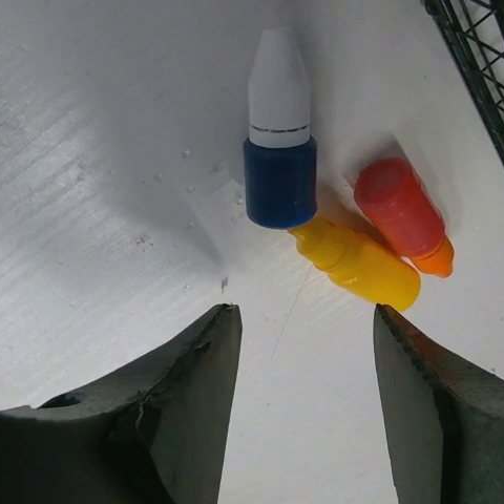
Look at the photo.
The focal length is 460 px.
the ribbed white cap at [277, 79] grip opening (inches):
0.6
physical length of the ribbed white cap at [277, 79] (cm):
2.9
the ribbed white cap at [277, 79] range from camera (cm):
11.5
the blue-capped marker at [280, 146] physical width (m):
0.016
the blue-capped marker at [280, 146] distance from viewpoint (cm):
12.2
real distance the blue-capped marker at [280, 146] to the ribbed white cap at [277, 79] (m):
0.017
